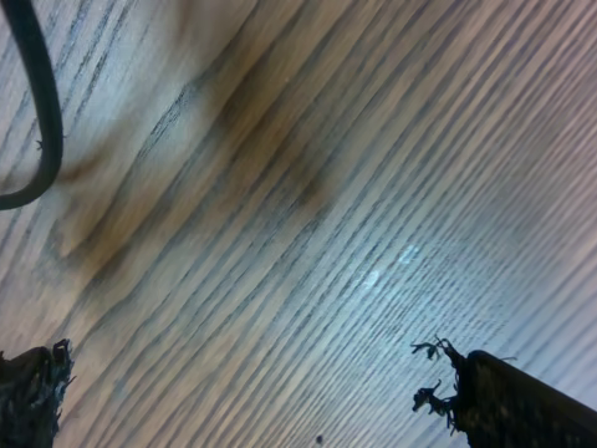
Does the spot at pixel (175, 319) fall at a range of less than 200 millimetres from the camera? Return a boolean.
True

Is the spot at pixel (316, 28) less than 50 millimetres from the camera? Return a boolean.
False

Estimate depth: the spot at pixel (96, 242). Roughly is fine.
The spot at pixel (96, 242) sits 124 millimetres from the camera.

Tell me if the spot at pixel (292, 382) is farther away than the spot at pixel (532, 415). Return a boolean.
True

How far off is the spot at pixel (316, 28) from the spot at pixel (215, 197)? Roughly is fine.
Going straight from the spot at pixel (215, 197) to the spot at pixel (316, 28) covers 57 millimetres.

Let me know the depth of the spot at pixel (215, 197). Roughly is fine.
In this image, the depth of the spot at pixel (215, 197) is roughly 125 millimetres.

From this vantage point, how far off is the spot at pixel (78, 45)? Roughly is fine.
Seen from the camera, the spot at pixel (78, 45) lies at a depth of 103 millimetres.

